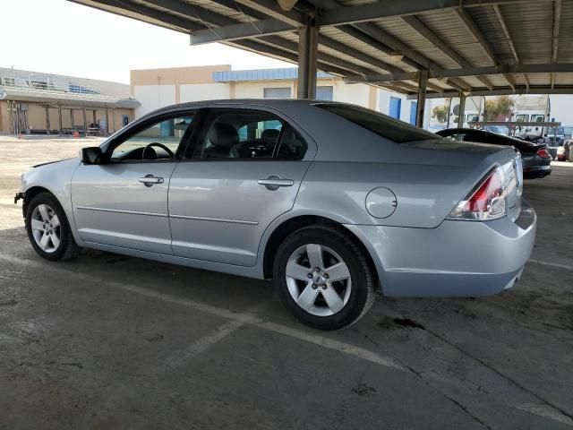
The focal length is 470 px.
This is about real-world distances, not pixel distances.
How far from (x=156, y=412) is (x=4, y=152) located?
22630mm

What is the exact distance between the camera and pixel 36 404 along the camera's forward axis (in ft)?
8.25

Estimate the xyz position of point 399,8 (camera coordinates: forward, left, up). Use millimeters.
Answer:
(9172, -2226, 4055)

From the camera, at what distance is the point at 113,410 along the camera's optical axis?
248cm

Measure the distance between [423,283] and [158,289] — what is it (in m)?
2.40

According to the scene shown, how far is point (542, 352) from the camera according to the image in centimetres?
316

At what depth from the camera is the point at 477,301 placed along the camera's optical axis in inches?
161

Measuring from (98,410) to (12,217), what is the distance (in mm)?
5811

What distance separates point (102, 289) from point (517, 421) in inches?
134

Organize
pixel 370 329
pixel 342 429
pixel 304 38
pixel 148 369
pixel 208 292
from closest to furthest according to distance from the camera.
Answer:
pixel 342 429 → pixel 148 369 → pixel 370 329 → pixel 208 292 → pixel 304 38

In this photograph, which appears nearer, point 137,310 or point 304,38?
point 137,310

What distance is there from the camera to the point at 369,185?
3.09m

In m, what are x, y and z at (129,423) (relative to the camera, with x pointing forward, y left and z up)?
(2.39, 0.80, -1.06)

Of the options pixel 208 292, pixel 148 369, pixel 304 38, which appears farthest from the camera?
pixel 304 38

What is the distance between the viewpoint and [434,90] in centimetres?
2548

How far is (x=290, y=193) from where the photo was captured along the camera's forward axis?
131 inches

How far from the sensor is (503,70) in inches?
635

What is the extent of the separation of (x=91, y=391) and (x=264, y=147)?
207cm

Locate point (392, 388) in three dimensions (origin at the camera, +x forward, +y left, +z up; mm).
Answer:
(2723, -619, -1011)

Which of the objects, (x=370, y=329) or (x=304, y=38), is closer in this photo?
(x=370, y=329)

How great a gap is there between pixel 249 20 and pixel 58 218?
7675 mm

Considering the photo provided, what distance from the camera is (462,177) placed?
2.89 m

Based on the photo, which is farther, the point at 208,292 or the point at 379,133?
the point at 208,292
